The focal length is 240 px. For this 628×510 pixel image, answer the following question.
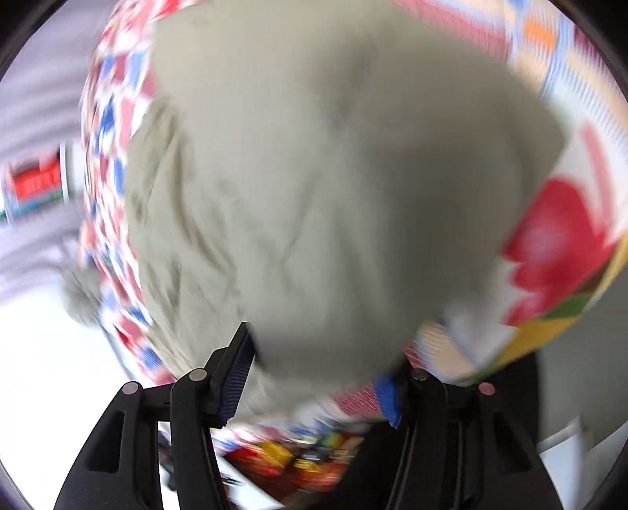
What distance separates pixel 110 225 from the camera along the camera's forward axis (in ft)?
1.85

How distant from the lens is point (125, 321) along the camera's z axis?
681 millimetres

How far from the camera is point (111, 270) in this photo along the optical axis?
70.8cm
